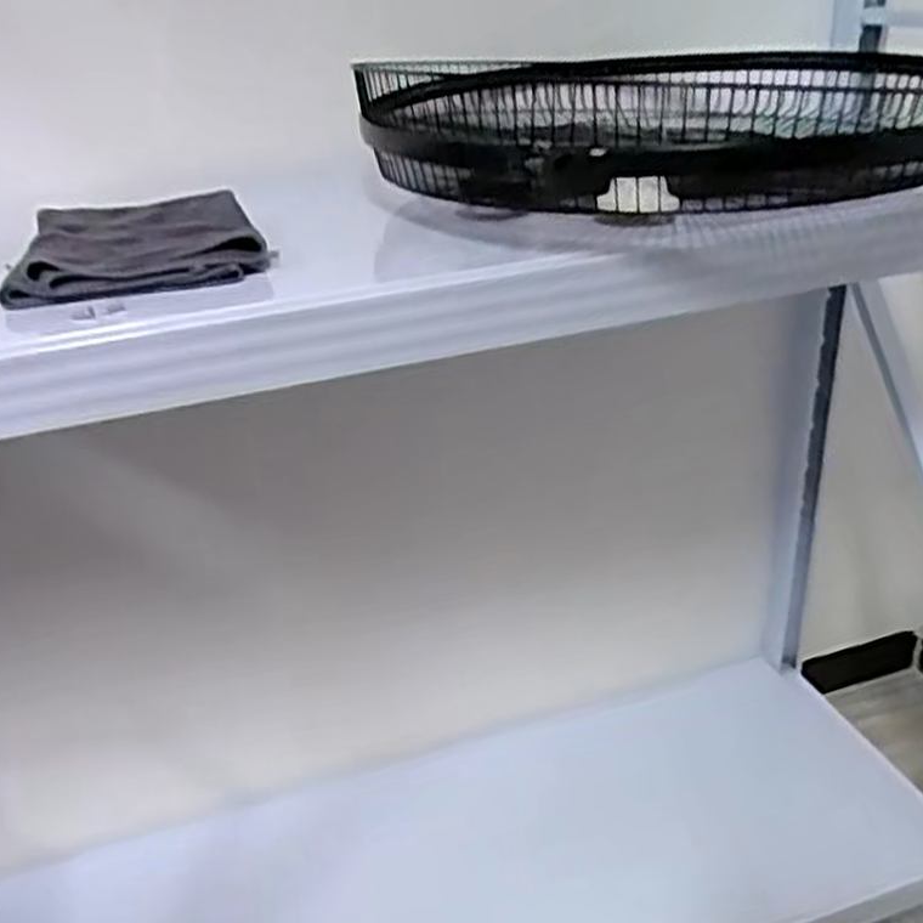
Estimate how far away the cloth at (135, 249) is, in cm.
66.1
